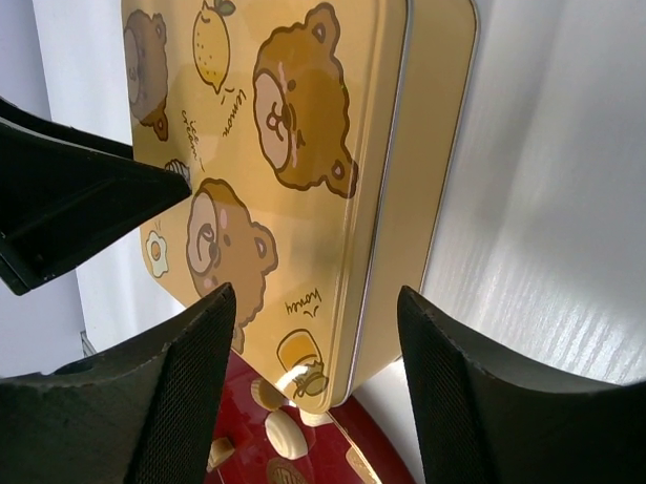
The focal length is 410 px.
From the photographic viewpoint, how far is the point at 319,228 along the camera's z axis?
14.7 centimetres

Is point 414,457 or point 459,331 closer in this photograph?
point 459,331

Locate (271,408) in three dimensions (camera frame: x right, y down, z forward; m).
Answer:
(-0.037, 0.119, 0.291)

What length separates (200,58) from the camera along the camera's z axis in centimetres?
17.7

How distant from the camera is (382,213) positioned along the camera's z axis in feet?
0.467

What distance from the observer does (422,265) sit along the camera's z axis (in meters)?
0.183

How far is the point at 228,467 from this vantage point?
1.330 feet

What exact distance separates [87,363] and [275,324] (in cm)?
11.0

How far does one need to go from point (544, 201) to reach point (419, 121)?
55mm

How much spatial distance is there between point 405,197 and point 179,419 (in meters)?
0.103

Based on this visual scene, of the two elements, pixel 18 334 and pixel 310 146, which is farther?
pixel 18 334

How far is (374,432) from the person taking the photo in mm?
231

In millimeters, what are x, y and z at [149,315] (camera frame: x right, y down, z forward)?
(-199, 84, 469)

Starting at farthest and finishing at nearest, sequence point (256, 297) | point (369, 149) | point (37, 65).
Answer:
point (37, 65) → point (256, 297) → point (369, 149)

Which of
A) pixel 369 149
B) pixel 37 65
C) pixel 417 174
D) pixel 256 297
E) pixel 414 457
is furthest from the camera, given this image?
pixel 37 65

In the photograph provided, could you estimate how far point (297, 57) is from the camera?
135 millimetres

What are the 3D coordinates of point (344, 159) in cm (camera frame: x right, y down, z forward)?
(0.7, -2.6, 13.1)

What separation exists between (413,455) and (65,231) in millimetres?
208

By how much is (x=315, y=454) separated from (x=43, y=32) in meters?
0.578

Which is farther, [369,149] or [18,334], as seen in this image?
[18,334]

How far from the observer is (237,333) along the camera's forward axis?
208 millimetres

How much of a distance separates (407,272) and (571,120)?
0.081m

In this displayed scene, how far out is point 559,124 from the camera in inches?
5.47
